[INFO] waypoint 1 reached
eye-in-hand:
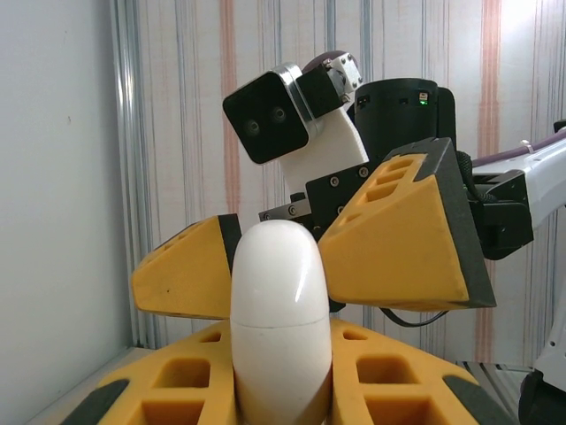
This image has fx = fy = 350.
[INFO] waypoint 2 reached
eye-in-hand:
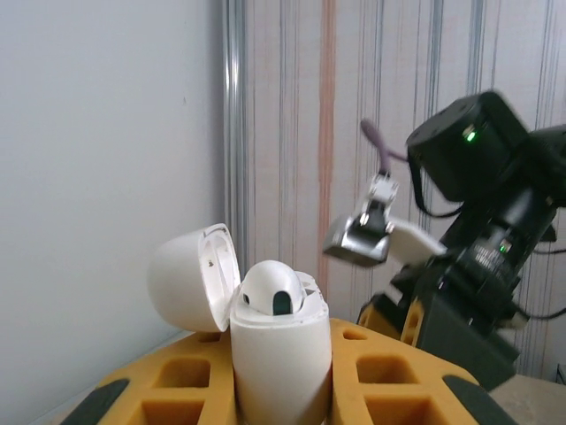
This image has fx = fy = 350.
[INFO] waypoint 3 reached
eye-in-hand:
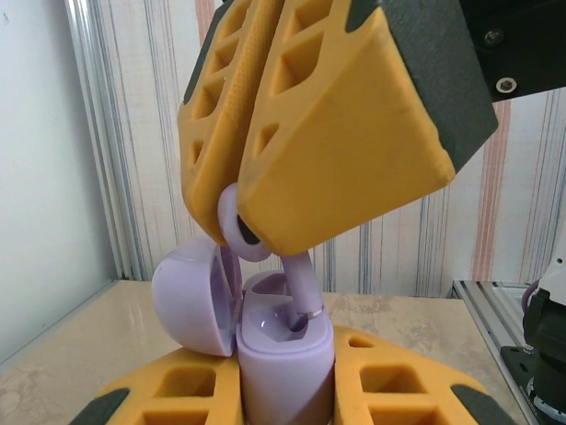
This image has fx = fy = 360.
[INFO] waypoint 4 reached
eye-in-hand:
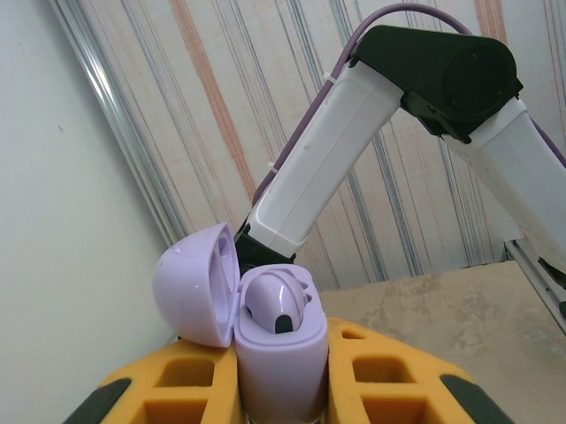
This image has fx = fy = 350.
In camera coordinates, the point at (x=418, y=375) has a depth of 6 cm.
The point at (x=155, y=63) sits 77 cm from the camera.
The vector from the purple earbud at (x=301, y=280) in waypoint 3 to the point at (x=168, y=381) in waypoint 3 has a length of 3 cm.
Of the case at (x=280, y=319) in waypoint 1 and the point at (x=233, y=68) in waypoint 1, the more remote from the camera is the point at (x=233, y=68) in waypoint 1.
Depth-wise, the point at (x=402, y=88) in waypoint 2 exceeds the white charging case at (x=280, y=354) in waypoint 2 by 67 cm.
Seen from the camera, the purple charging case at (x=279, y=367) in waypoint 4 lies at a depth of 7 cm.
